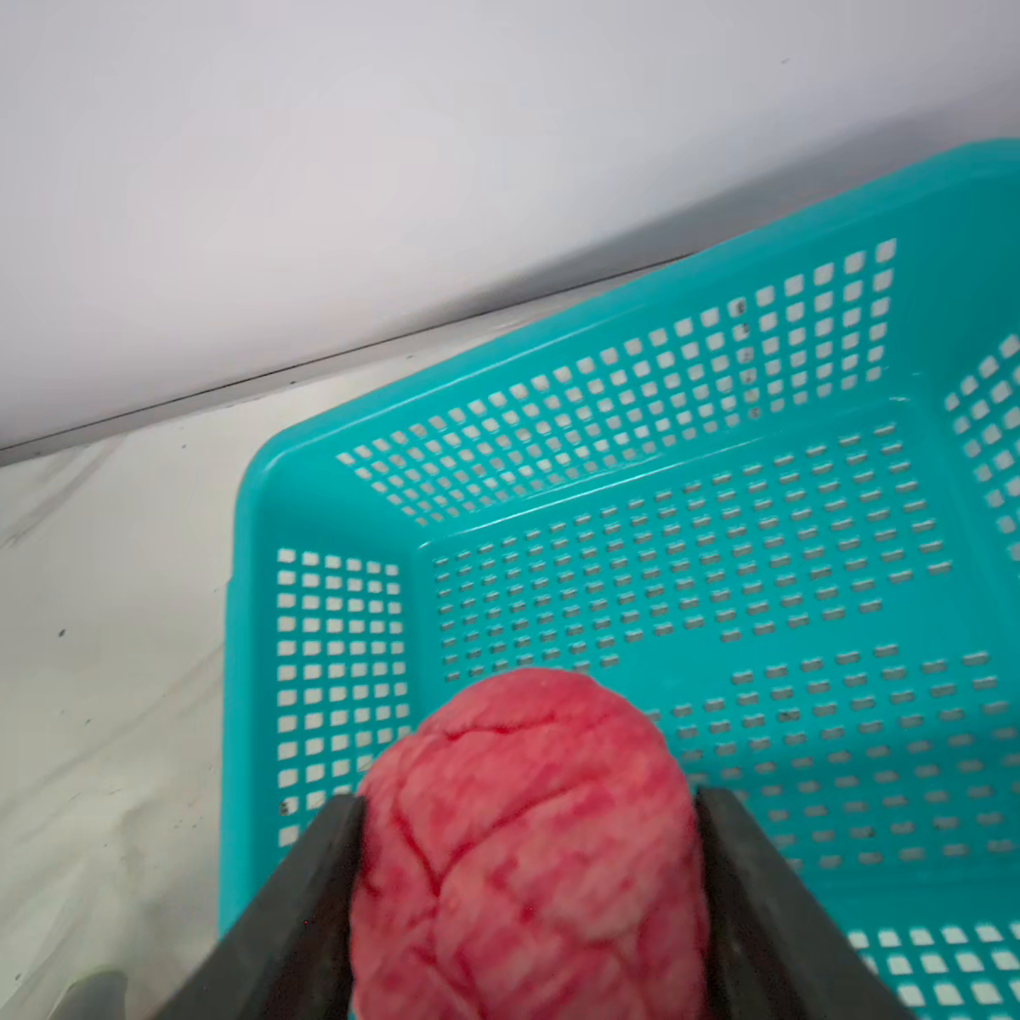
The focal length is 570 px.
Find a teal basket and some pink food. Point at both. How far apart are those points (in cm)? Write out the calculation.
Teal basket: pixel (906, 494), depth: about 25.8 cm
Pink food: pixel (532, 886), depth: about 7.1 cm
Offset in the image plane: about 17.7 cm
Depth offset = 25.8 - 7.1 = 18.7 cm
Distance = sqrt(offset in the image plane^2 + depth offset^2) = sqrt(17.7^2 + 18.7^2) = 25.7 cm
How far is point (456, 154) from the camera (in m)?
0.287
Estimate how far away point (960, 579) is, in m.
0.242
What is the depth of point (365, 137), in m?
0.278
